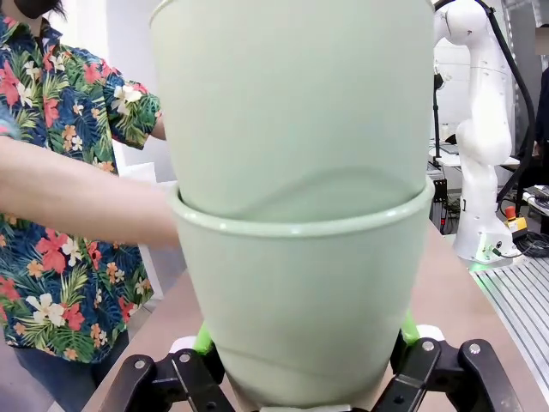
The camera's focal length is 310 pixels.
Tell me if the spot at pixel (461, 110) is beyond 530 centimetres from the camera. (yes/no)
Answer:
No.
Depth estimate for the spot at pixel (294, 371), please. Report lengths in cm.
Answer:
8.2 centimetres.
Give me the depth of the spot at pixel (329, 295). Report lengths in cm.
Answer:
6.9 centimetres.
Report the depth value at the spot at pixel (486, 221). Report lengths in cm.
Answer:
75.4 centimetres.
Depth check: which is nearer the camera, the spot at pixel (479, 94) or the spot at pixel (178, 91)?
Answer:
The spot at pixel (178, 91).
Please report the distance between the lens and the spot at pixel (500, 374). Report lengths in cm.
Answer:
6.6 centimetres.
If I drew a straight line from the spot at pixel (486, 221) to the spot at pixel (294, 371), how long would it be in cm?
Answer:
90.3 centimetres.
